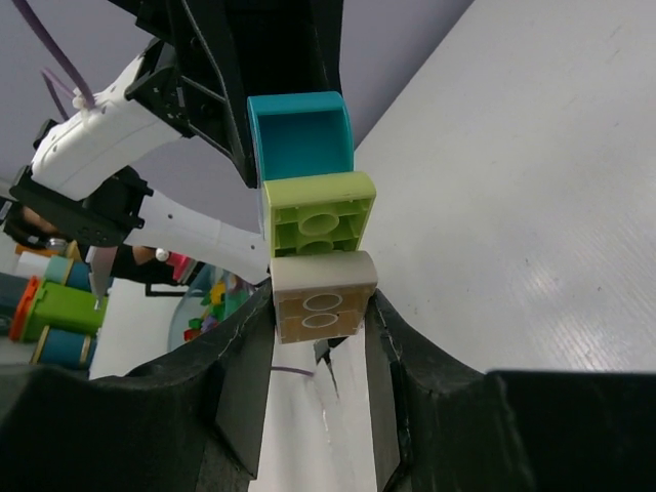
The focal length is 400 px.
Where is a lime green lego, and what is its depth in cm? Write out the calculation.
Position in the image: (318, 214)
Opposite edges: (265, 219), (370, 209)
Apparent size = sqrt((370 - 265)**2 + (219 - 209)**2) = 105 px
True size ~ 3.1 cm
Depth = focal length * true size / apparent size = 400 * 3.1 / 105 = 11.8 cm
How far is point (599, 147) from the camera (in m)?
0.39
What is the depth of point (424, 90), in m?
0.66
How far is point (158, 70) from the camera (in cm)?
28.4
